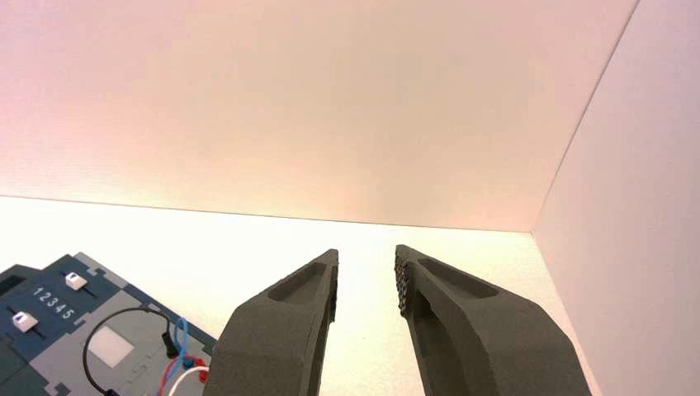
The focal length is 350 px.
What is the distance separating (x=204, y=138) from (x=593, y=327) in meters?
0.594

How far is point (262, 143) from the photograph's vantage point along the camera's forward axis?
0.539m

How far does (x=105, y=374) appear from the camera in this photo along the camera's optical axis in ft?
1.087

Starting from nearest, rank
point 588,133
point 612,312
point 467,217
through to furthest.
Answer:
point 612,312, point 588,133, point 467,217

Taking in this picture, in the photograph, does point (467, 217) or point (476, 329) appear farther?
point (467, 217)

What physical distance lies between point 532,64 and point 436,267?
432 millimetres

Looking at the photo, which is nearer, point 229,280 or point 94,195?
point 229,280

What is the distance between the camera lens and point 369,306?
0.488 meters

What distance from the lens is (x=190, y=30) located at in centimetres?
45.0

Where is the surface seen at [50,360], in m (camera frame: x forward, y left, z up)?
(0.340, 0.287, -0.158)

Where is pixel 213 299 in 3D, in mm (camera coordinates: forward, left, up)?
(493, 185, -141)

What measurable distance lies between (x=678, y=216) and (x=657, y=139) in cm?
8.2

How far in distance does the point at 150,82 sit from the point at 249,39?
0.546ft

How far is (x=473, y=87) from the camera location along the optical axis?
46.0cm

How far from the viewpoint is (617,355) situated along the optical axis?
1.269 feet

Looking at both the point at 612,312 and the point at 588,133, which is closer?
the point at 612,312

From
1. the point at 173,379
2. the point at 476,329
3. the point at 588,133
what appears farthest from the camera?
the point at 588,133

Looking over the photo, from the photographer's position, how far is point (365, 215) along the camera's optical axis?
0.605m

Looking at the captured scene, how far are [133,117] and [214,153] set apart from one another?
0.129 metres

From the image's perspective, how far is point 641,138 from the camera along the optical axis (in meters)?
0.371

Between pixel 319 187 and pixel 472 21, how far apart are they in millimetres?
318

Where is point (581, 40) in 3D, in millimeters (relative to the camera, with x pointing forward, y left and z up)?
(417, -284, 192)

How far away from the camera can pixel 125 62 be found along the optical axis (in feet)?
1.583
